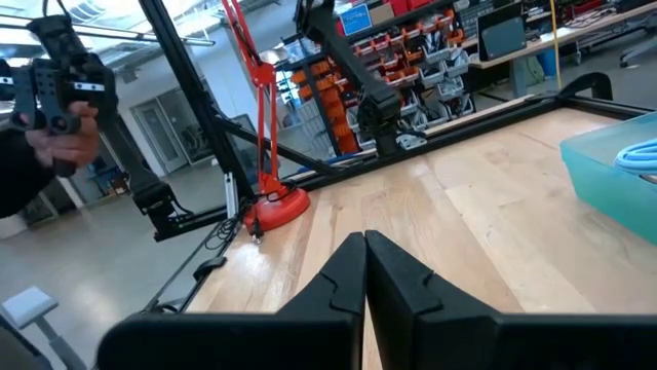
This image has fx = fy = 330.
Find the difference in distance from the camera, the point at (588, 27) versus the bin at pixel (618, 177). (Unit: centimeters)

around 171.4 centimetres

Does the point at (475, 29) fall at a range of less than 300 centimetres from the camera? (yes/no)

yes

Tell me the distance from the viewpoint to the point at (388, 100). (Unit: centimeters)

around 71.1 centimetres

Which is nearest the camera out of the point at (345, 262) and the point at (229, 171)?

the point at (345, 262)

I want to know how far the point at (432, 222) is from the camera. (Unit: centimeters)

around 46.7 centimetres

Camera distance of the point at (27, 105) (centimeters)?

around 40.8 centimetres

